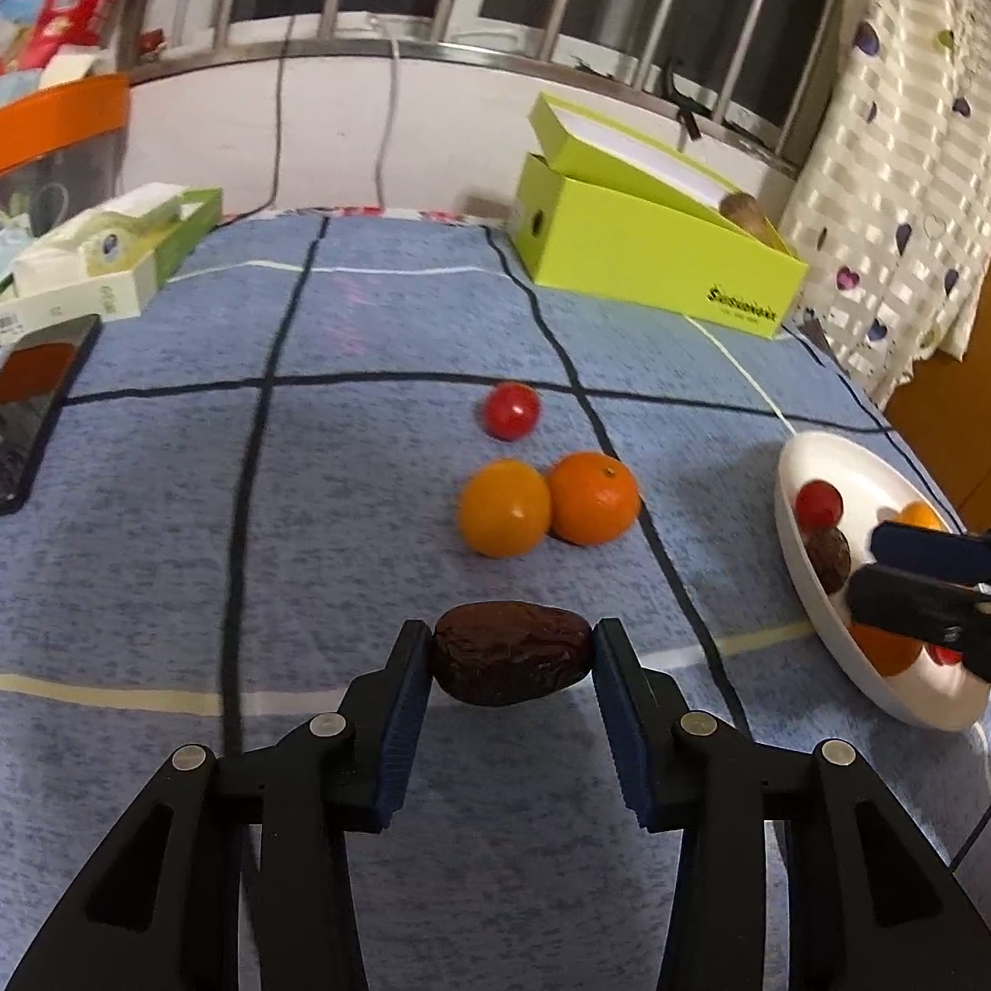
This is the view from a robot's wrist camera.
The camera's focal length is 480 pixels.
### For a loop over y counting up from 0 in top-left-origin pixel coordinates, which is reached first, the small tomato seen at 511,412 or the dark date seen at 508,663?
The small tomato

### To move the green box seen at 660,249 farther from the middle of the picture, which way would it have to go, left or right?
Right

